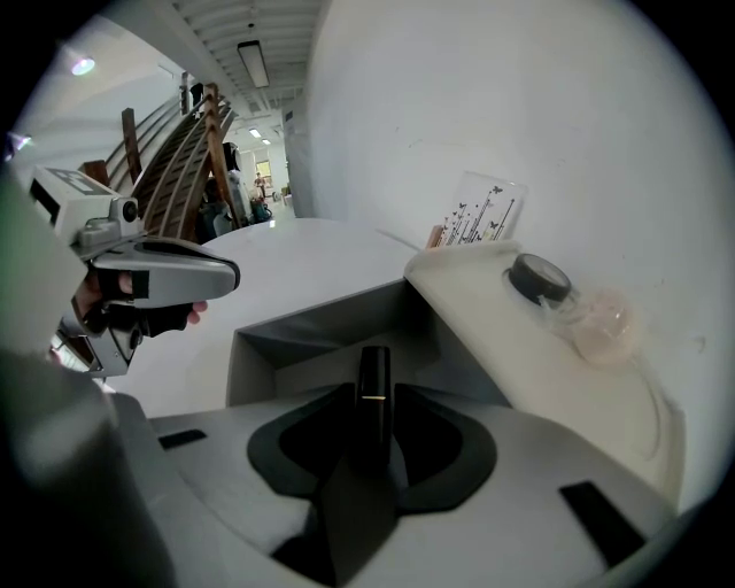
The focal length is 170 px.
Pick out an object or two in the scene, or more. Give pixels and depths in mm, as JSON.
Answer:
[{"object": "black tube", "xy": [372, 392], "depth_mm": 111}, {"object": "box", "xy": [309, 335], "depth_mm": 122}]

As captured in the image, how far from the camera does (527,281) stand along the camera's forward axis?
0.095m

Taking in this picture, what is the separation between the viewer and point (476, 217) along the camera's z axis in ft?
0.578

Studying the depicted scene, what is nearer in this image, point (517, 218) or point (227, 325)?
point (517, 218)

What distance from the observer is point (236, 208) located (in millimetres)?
1932

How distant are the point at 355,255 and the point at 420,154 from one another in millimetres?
211

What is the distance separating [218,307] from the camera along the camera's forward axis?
20.0cm

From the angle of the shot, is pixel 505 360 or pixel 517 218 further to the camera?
pixel 517 218

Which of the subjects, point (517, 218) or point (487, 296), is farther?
point (517, 218)

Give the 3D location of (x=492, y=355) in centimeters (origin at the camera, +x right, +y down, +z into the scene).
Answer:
(5.9, 2.7, 7.1)

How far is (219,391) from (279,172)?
525.1cm

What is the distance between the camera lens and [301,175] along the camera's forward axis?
7.564 feet

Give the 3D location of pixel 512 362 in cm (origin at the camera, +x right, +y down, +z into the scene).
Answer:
(6.9, 3.1, 6.7)

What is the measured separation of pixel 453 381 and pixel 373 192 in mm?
495

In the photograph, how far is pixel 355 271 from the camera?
0.827 ft

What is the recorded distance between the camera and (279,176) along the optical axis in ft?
11.948

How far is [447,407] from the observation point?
0.224 feet

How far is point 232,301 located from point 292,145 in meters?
3.310
